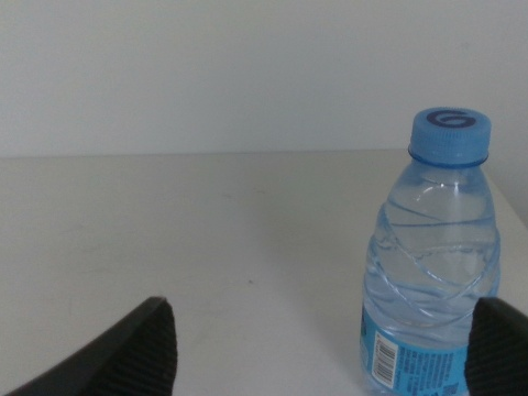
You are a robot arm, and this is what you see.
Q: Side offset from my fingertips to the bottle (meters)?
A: right 0.05 metres
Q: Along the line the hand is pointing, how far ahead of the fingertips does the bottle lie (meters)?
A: approx. 0.10 metres
